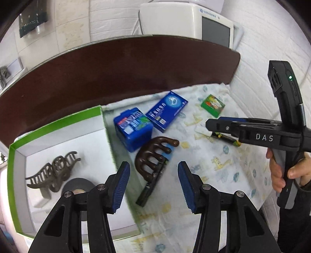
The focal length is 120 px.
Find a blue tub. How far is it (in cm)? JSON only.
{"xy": [134, 128], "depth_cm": 19.4}
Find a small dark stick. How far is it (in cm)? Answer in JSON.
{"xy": [225, 137], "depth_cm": 25.4}
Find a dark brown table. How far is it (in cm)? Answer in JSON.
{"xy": [116, 70], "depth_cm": 20.4}
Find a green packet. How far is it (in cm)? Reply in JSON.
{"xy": [212, 105], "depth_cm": 30.2}
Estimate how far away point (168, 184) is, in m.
0.202
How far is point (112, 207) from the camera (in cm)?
6.2
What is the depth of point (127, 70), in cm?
21.5
